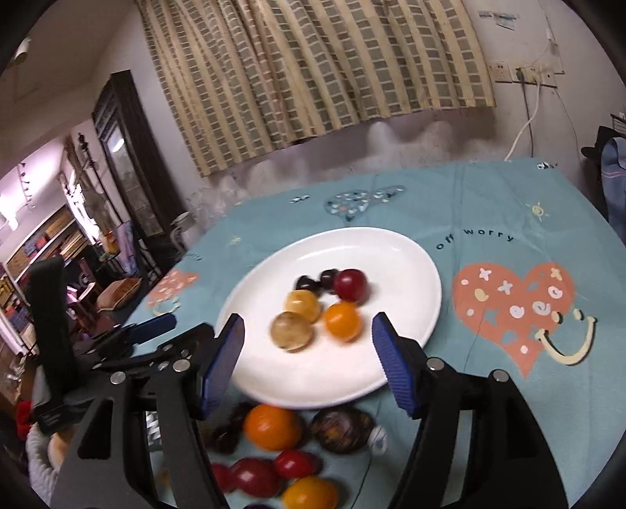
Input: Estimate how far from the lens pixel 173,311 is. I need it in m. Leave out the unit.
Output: 0.383
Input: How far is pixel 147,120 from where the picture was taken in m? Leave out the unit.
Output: 1.140
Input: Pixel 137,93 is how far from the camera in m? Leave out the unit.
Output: 1.009
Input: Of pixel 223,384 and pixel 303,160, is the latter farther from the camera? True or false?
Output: true
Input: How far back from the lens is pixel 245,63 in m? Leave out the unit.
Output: 0.719
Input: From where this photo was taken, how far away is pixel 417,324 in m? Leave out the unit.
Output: 0.193
